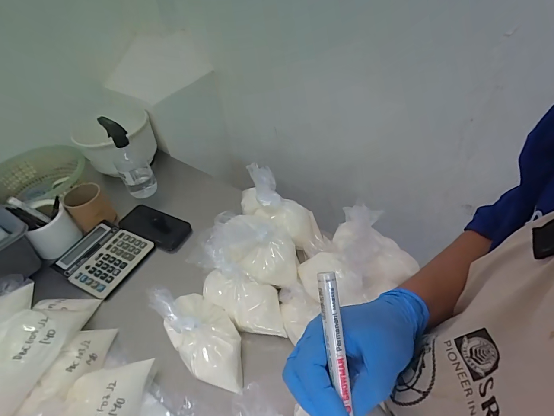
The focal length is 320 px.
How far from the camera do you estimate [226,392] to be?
1.631ft

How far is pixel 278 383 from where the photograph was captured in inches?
19.95

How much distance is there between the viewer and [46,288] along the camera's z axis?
610 mm

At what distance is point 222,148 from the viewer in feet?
3.495

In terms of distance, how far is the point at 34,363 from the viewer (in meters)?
0.457

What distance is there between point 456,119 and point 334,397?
0.666 metres

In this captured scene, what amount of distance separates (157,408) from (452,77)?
2.526ft

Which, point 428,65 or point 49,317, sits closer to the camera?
point 49,317

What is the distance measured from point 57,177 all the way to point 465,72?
3.480 ft

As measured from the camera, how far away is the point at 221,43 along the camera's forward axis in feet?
2.078

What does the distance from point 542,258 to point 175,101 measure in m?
0.903

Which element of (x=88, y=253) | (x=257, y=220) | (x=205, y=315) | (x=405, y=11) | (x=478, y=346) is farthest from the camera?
(x=88, y=253)

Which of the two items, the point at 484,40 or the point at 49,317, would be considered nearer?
the point at 49,317

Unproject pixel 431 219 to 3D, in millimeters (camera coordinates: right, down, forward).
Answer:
(417, 32, 874)

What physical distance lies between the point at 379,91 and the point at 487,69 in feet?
0.712

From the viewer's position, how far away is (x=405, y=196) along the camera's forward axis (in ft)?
2.793

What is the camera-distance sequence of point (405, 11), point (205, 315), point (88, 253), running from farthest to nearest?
point (88, 253), point (205, 315), point (405, 11)

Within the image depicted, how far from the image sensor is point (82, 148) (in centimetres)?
87.2

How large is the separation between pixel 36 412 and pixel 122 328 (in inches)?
6.62

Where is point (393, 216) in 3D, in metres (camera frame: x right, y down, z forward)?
(0.321, 0.023, 0.889)

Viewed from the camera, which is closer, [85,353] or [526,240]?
[526,240]

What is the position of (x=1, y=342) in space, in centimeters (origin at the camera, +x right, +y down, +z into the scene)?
(-39.9, 19.5, 46.8)

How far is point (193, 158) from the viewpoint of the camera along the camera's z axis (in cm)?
104.5
